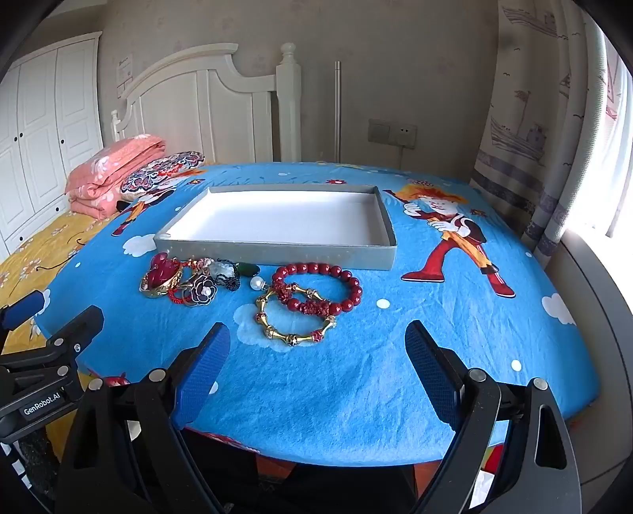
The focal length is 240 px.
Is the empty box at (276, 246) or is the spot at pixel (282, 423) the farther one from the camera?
the empty box at (276, 246)

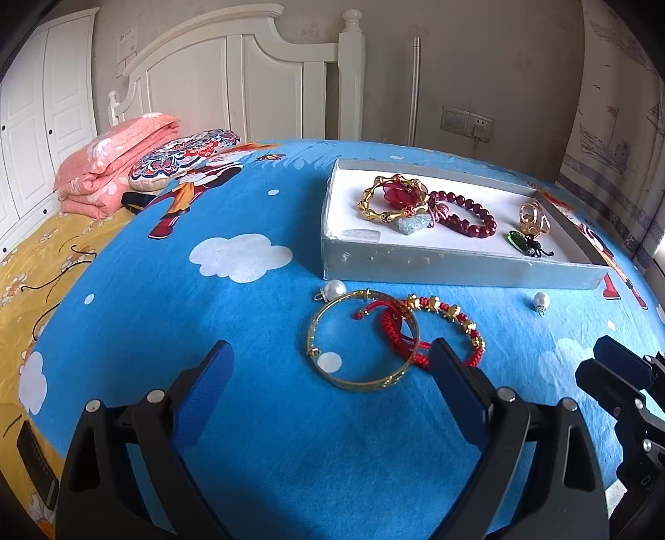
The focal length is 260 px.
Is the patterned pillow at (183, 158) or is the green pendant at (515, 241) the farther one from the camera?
the patterned pillow

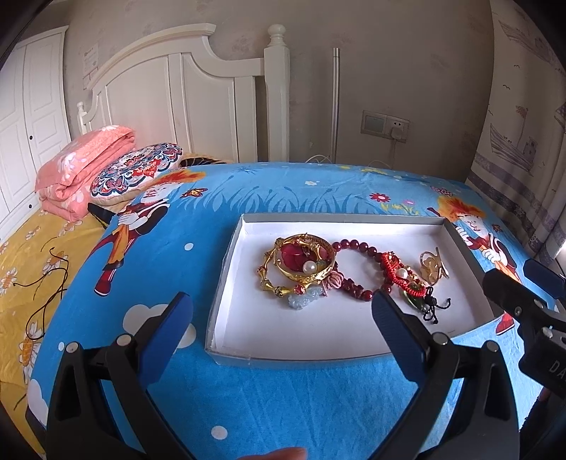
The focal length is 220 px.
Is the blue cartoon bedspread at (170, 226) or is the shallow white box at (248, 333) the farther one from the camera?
the blue cartoon bedspread

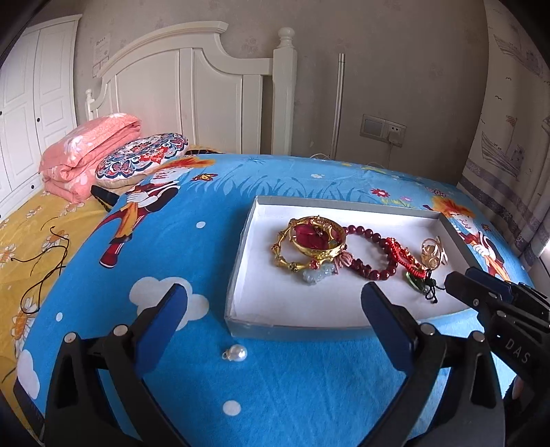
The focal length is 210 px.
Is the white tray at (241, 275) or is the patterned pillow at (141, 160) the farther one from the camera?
the patterned pillow

